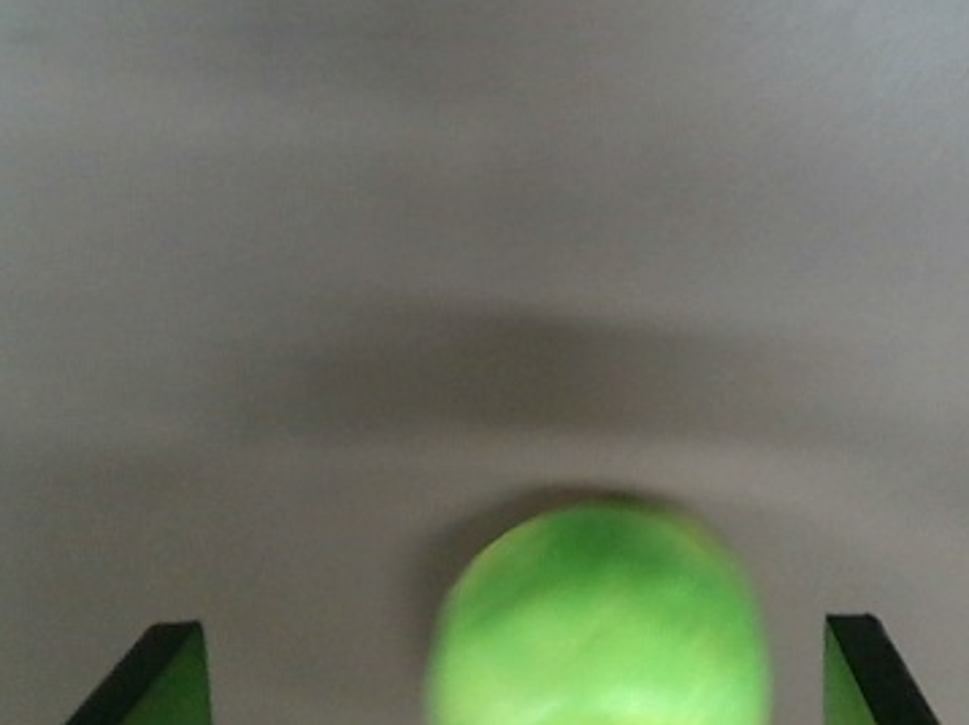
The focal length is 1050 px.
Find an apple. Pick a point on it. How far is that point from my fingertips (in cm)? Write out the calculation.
Where the fingertips would meet: pixel (516, 637), depth ≈ 16.4 cm
Apple: pixel (594, 691), depth ≈ 21.7 cm
Ahead = object depth - fingertip depth = 21.7 - 16.4 = 5.3 cm
Right of the fingertips ≈ 1.3 cm
Down from the fingertips ≈ 3.1 cm
Straight-line distance = √(ahead² + right² + down²) = √(5.3² + 1.3² + 3.1²) = 6.3 cm
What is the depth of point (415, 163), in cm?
25.4
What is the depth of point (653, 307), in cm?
25.9
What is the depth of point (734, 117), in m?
0.245
